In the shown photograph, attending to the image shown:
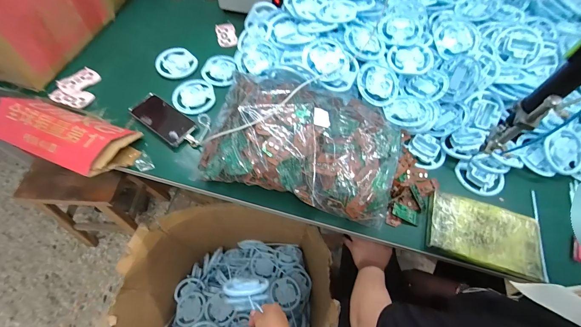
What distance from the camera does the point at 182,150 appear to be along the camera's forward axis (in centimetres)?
62.9

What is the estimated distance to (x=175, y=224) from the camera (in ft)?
2.385

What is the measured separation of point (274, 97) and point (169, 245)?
556mm

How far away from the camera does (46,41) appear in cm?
67.3

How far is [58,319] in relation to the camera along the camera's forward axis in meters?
1.086

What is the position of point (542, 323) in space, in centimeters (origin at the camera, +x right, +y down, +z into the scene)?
(21.3, 13.6, 23.4)

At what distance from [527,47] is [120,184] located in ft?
3.978

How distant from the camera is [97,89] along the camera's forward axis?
2.313 ft

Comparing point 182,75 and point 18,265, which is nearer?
point 182,75

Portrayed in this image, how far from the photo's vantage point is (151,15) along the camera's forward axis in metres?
0.848

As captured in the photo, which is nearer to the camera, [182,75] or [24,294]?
[182,75]

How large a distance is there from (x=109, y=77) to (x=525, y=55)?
41.15 inches

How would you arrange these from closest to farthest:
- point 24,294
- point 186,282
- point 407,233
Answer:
point 407,233, point 186,282, point 24,294

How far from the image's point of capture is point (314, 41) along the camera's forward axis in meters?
0.659

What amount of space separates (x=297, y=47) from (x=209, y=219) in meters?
0.622

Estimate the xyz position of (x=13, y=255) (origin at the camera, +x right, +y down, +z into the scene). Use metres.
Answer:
(-1.187, 0.395, 1.183)

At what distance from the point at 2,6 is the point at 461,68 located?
1.020 meters

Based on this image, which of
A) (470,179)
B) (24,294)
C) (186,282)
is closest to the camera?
(470,179)

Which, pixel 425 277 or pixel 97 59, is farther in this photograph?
pixel 97 59

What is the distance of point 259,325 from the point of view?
1.509 ft

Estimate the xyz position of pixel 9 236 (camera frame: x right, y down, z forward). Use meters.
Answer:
(-1.230, 0.318, 1.208)

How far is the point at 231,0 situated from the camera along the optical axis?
83.3 centimetres

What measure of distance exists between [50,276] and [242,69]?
4.024ft
